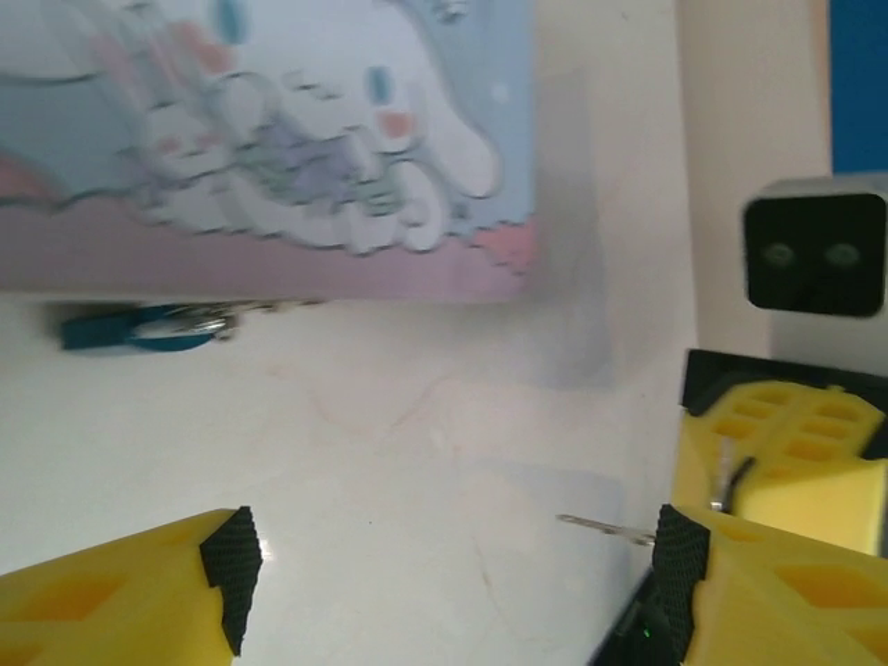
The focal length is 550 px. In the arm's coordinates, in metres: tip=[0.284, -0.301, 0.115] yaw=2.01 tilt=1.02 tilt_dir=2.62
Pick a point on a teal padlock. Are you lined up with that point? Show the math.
Teal padlock: pixel (122, 329)
Spot straight below the gripper: (171, 471)
Offset right in the image ~ -0.017 m
Offset up in the image ~ 0.039 m
Image right, in the arm's axes = (cos(yaw), sin(yaw)) = (cos(2.01), sin(2.01)) = (-0.425, 0.905)
Image up, in the arm's axes = (-sin(yaw), cos(yaw)) = (-0.905, -0.425)
Move = offset right * image right + offset up * image up = -0.017 * (-0.425, 0.905) + 0.039 * (-0.905, -0.425) = (-0.028, -0.032) m
Target = tip + move = (0.284, -0.301) + (-0.028, -0.032) = (0.256, -0.333) m
Length of the move = sqrt((-0.028)**2 + (-0.032)**2) = 0.043 m
Lined up (within 0.02 m)? 0.043 >= 0.02, so no
